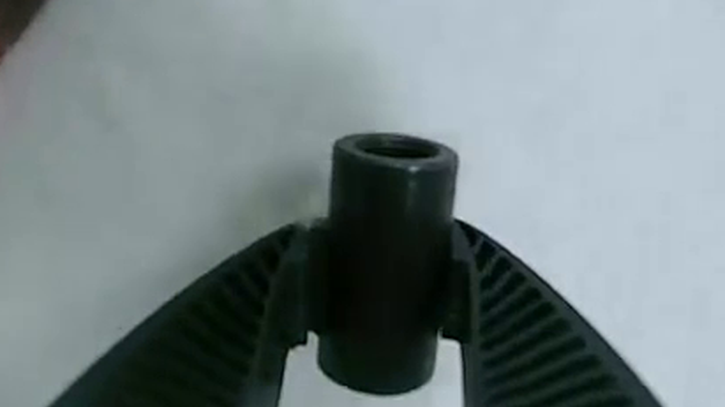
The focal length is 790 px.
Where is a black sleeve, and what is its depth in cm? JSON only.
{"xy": [390, 238], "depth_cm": 11.8}
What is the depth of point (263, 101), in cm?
13.9
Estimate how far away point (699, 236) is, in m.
0.143
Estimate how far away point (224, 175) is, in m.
0.140
